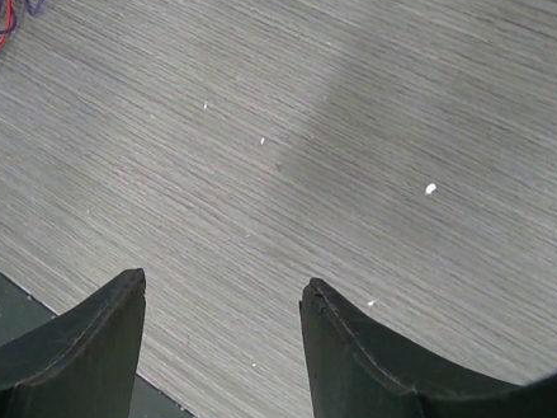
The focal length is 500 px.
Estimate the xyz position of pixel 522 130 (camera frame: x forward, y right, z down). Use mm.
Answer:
(208, 96, -31)

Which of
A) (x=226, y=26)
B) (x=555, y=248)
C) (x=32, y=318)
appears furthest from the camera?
(x=32, y=318)

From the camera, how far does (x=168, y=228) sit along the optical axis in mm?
273

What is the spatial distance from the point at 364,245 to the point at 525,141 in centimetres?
7.9

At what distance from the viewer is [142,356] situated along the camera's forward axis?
11.86 inches

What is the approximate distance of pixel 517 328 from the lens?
0.742 feet

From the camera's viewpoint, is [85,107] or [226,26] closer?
[226,26]

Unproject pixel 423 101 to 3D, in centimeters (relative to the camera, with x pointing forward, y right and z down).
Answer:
(21.7, 6.0, -4.5)

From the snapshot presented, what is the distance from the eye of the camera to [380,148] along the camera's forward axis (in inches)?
8.94

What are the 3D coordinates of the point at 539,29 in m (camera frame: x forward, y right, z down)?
(0.198, 0.098, -0.067)

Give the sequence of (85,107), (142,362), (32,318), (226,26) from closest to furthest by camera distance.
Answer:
(226,26) → (85,107) → (142,362) → (32,318)

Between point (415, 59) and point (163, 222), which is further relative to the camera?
point (163, 222)

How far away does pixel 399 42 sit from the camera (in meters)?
0.214

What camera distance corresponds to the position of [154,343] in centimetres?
29.6

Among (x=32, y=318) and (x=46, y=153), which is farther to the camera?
(x=32, y=318)

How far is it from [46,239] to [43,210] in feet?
0.064

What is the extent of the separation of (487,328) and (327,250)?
79mm

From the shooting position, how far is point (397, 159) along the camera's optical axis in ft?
0.739

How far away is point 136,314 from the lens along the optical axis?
136 millimetres

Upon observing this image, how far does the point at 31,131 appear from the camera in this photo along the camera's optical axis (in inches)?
11.40

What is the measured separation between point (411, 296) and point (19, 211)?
24.4 centimetres

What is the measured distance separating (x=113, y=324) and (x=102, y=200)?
19.1 centimetres

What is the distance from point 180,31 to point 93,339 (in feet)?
0.623
